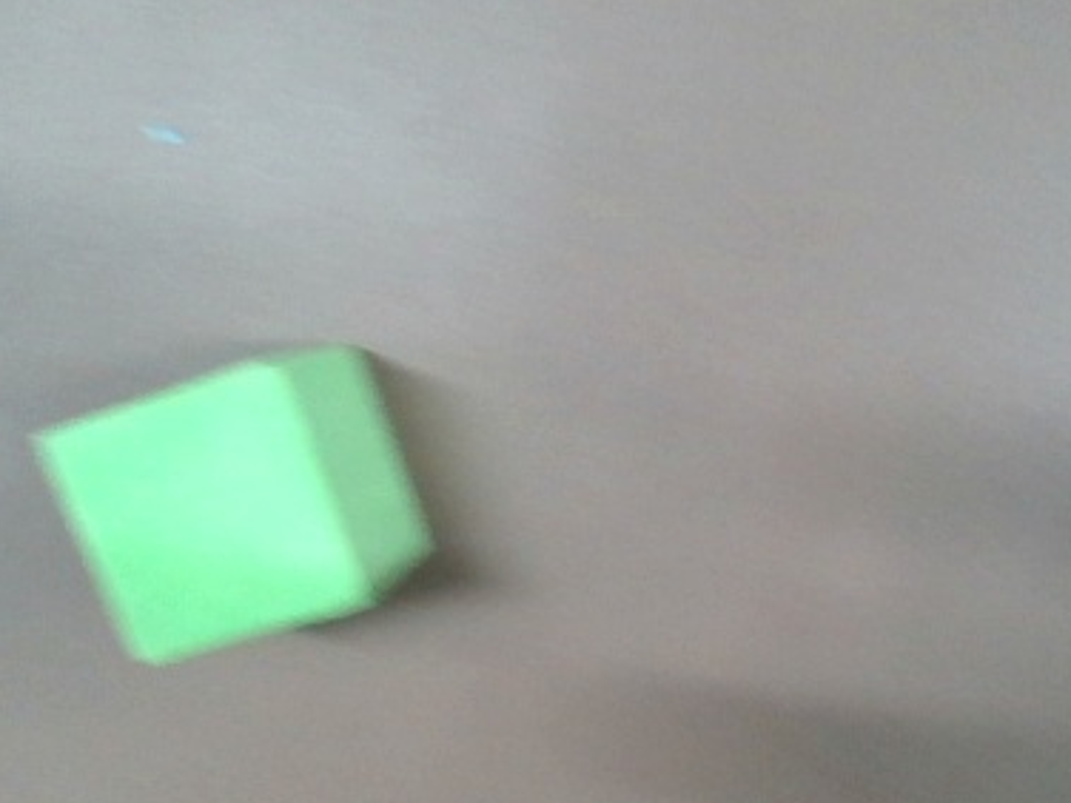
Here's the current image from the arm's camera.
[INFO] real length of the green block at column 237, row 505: 3.3 inches.
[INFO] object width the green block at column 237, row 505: 2.4 inches.
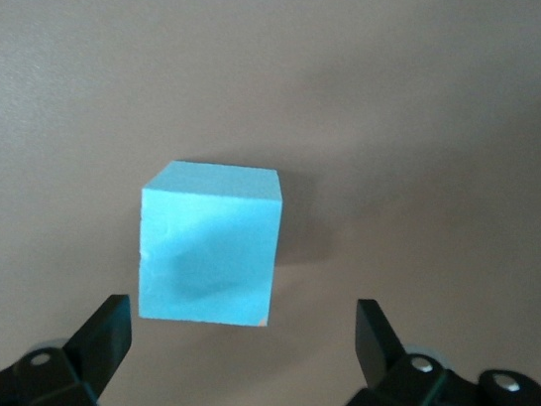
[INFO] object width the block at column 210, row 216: 2.2 inches.
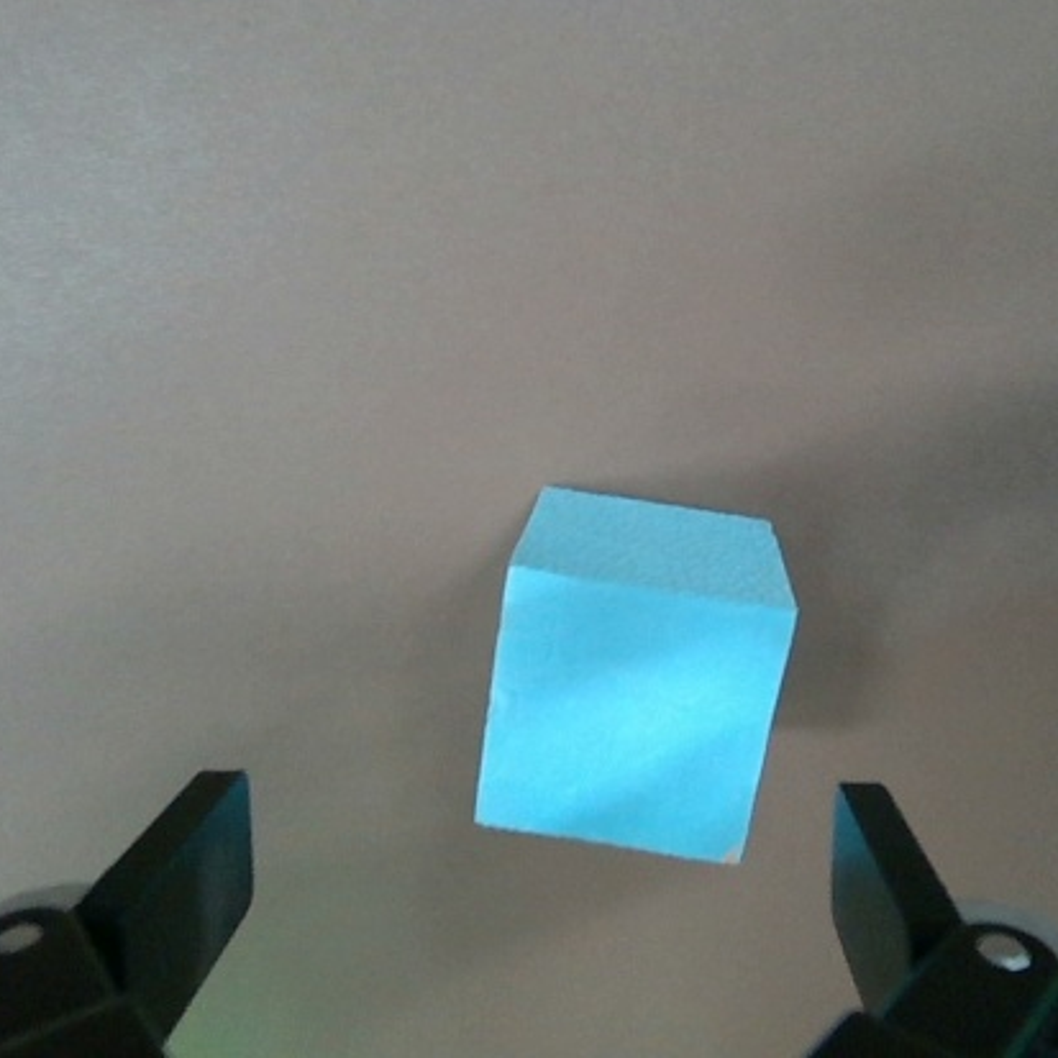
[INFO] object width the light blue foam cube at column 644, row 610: 2.3 inches.
